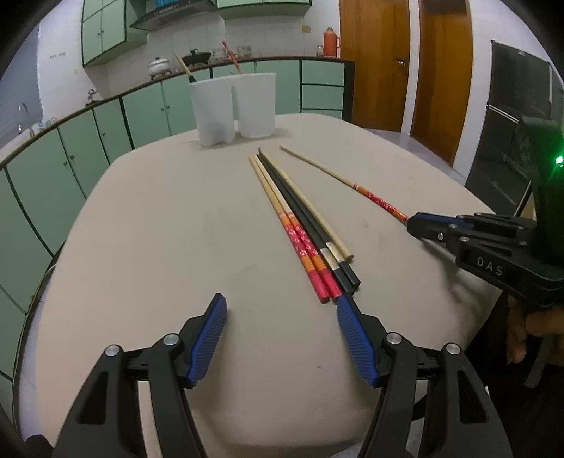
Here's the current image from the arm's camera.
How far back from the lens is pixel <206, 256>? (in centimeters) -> 16.0 cm
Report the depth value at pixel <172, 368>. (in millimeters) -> 56 mm
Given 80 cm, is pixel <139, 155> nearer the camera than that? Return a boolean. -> True
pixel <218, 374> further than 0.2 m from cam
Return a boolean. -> False
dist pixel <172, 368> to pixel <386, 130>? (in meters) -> 2.929 m
